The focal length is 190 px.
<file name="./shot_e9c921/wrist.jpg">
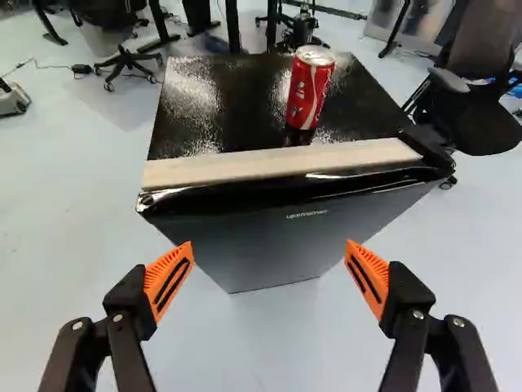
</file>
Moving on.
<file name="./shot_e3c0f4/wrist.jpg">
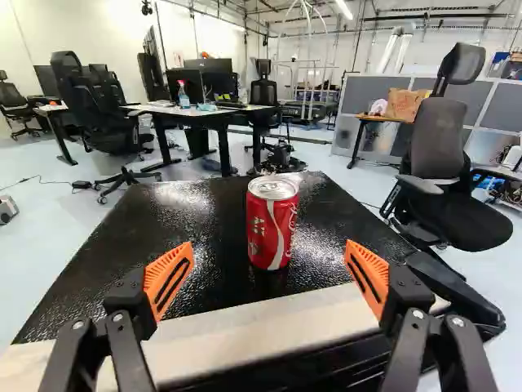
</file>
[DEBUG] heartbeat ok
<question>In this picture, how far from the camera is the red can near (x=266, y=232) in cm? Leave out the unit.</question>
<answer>20.6</answer>
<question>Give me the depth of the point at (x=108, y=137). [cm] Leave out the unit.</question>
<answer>159.9</answer>
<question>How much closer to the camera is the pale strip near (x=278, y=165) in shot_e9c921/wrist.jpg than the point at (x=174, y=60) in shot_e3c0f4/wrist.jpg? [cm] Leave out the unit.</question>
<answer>499.5</answer>
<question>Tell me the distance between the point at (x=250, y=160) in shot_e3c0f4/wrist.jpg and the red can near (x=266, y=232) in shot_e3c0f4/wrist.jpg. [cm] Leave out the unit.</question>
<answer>289.7</answer>
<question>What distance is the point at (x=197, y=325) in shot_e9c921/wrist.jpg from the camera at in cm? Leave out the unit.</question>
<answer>84.6</answer>
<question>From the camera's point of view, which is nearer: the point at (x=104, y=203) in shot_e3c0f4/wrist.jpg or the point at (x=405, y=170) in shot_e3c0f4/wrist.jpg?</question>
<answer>point at (x=405, y=170) in shot_e3c0f4/wrist.jpg</answer>
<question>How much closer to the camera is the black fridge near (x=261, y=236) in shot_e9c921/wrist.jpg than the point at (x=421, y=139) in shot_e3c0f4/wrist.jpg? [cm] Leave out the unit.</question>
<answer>70.3</answer>
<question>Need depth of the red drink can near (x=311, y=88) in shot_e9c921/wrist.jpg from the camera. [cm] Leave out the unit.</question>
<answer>27.2</answer>
